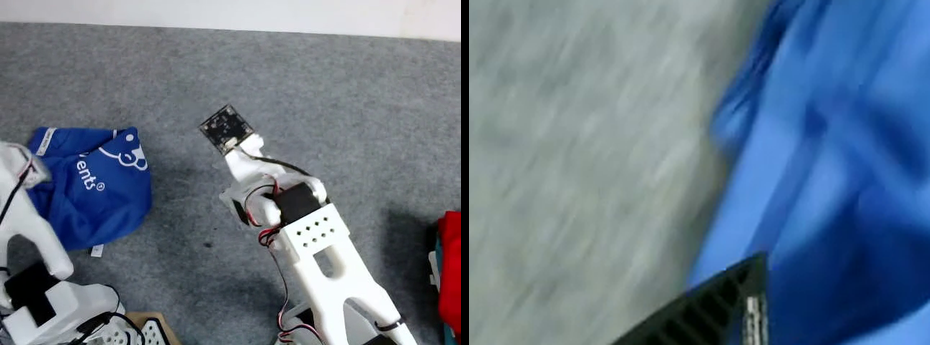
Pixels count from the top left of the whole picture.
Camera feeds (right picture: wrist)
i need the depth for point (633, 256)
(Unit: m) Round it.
0.20

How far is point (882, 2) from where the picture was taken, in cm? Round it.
16

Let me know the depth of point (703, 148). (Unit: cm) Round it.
19

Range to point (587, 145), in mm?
199

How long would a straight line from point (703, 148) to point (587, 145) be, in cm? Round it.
3

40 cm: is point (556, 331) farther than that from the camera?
No

